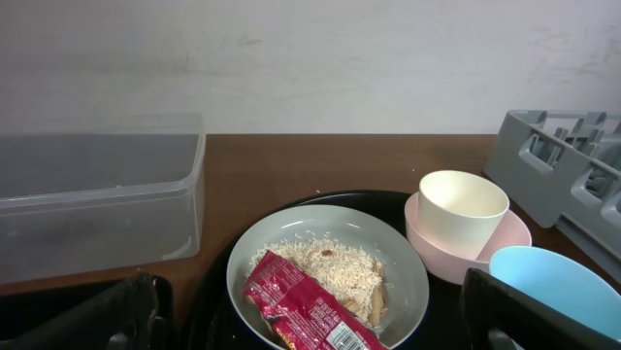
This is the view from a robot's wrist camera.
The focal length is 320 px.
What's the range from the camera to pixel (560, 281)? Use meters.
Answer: 0.229 meters.
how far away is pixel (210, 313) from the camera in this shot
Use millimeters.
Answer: 265 millimeters.
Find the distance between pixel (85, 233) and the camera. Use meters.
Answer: 0.274 meters.
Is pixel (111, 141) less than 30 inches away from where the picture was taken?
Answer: Yes.
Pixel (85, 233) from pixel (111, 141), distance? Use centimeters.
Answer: 18.6 centimeters.
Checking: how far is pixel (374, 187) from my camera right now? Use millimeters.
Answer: 466 millimeters.
